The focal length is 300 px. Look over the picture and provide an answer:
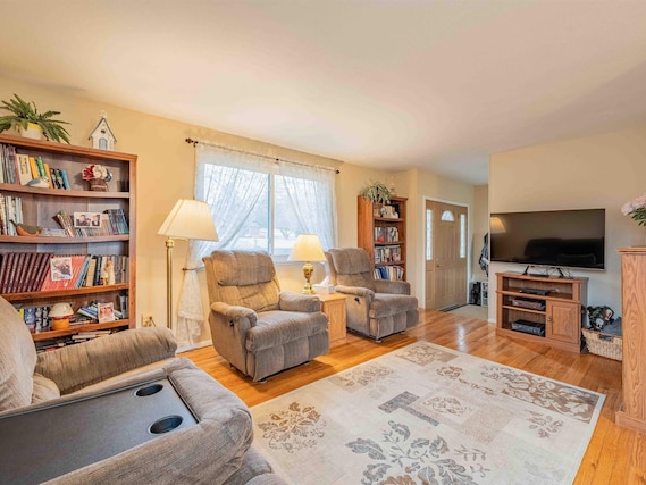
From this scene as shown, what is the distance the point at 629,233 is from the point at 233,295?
406 centimetres

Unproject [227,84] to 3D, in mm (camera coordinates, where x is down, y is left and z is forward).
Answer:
(-1192, 714, 2300)

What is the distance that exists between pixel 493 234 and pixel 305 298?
106 inches

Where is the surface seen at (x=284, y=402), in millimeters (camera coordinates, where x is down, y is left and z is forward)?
(1116, 264, 2105)

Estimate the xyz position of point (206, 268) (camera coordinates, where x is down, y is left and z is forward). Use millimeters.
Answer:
(244, 1081, 2843)

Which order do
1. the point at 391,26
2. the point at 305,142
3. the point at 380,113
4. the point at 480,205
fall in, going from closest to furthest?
the point at 391,26, the point at 380,113, the point at 305,142, the point at 480,205

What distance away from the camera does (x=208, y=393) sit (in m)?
0.95

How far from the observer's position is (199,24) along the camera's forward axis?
1.67 meters

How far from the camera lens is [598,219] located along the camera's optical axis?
3.00 meters

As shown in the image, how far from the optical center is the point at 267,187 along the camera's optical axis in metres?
3.63

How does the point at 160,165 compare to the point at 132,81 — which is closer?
the point at 132,81

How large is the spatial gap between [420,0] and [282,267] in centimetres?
290

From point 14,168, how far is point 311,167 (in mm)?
2710

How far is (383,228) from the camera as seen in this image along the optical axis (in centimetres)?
467

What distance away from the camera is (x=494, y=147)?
3.71 meters

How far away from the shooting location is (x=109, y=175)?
2527 millimetres

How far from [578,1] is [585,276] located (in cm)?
297

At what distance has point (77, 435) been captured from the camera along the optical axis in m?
0.82

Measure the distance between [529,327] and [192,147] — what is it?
4189 mm

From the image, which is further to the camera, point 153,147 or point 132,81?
point 153,147

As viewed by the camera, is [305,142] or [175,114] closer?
[175,114]

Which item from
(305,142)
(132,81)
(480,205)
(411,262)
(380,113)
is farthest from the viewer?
(480,205)

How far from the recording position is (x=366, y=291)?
3274 mm
